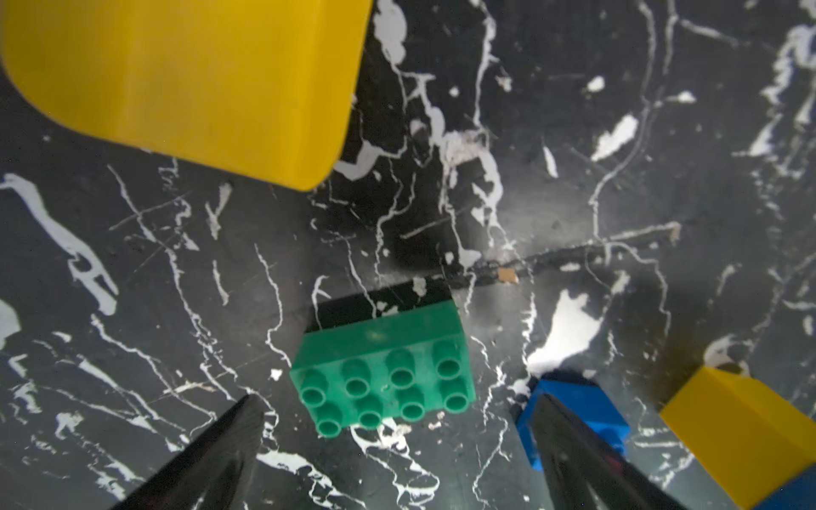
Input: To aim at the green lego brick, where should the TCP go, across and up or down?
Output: Left by 0.005m; up by 0.009m
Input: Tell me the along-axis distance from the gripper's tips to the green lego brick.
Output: 0.008m
